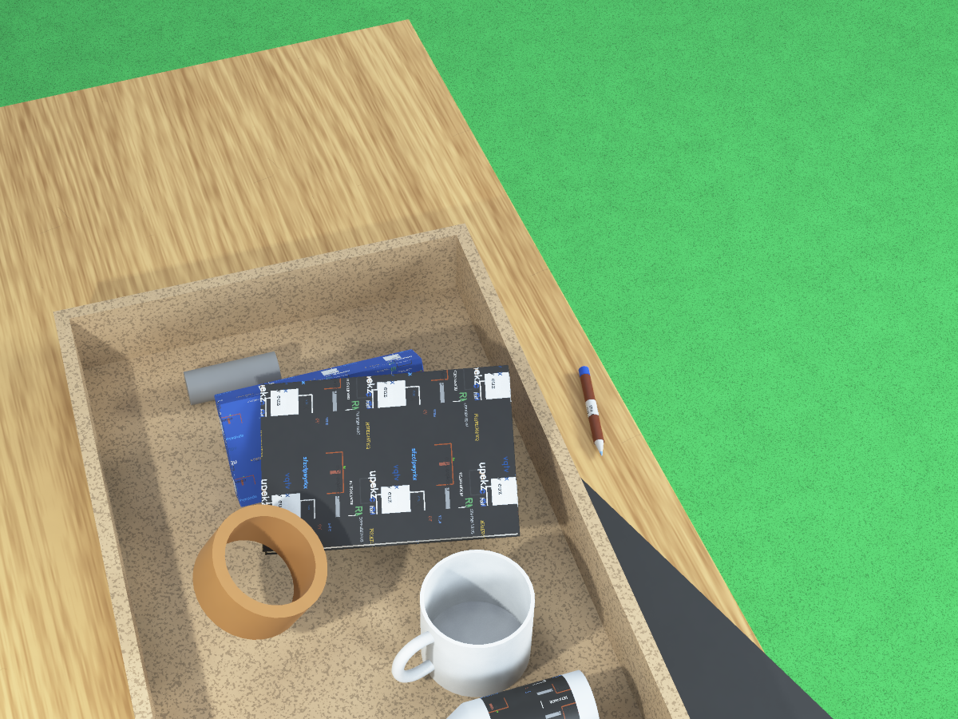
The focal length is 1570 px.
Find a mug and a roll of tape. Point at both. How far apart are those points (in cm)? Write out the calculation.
Mug: pixel (472, 615), depth ≈ 132.5 cm
Roll of tape: pixel (283, 542), depth ≈ 128.6 cm
Gap across the image ≈ 16.9 cm
Depth gap = 132.5 − 128.6 = 3.9 cm
Straight-line distance = √(gap across the image² + depth gap²) = √(16.9² + 3.9²) = 17.3 cm
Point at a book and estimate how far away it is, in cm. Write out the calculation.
Location: (393, 457)
Edges: (261, 469), (513, 450)
Size in the image = √((513 − 261)² + (469 − 450)²) = 253 px
Physical size ≈ 21.5 cm
Distance from the camera = focal length × physical size / size in the image = 1570 × 21.5 / 253 = 133.4 cm
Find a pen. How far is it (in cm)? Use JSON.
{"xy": [591, 408], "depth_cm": 147.1}
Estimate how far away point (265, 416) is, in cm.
134.5
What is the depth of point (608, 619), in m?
1.30
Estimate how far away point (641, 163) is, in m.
3.07
